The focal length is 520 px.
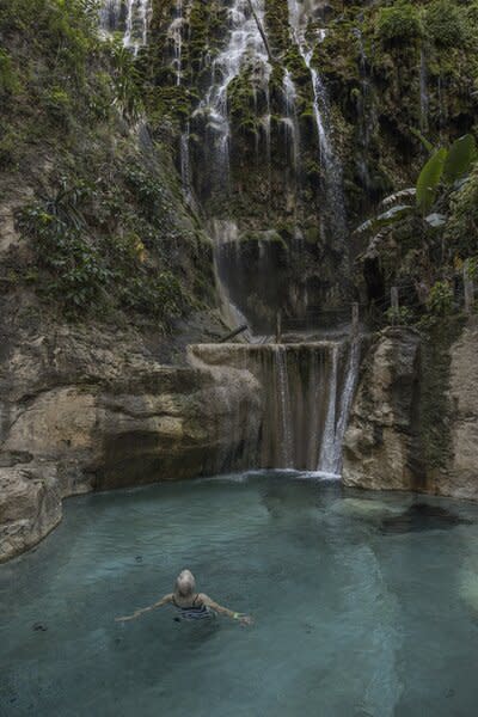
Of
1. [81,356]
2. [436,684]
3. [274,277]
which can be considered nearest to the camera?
[436,684]

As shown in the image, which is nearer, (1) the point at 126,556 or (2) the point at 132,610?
(2) the point at 132,610

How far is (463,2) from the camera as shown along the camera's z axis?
868 inches

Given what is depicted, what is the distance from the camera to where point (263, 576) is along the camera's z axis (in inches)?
226

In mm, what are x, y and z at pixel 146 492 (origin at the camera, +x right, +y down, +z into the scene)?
(-1643, 2385, 9141)

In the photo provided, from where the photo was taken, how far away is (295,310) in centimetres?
1891

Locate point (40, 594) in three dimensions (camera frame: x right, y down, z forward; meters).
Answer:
(-2.03, 2.41, 5.27)

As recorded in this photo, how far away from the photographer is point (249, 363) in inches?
443

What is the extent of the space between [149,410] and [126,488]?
4.88 ft

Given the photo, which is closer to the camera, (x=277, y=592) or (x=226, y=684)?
(x=226, y=684)

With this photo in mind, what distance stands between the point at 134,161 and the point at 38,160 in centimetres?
309

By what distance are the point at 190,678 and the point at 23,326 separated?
6.65 m

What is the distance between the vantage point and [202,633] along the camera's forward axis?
4543 mm

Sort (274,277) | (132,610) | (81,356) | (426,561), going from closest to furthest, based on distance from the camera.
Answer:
(132,610) → (426,561) → (81,356) → (274,277)

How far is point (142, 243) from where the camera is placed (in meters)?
11.9

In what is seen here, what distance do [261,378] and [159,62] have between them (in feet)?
53.8

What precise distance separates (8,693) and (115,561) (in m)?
2.43

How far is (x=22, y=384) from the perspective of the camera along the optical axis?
8461 millimetres

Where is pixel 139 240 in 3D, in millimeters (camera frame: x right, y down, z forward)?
(-2232, -2633, 11523)

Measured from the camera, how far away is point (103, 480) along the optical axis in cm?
918

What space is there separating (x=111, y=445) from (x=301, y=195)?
13.5m

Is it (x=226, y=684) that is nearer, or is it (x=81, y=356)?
(x=226, y=684)

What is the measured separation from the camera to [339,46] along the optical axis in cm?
2069
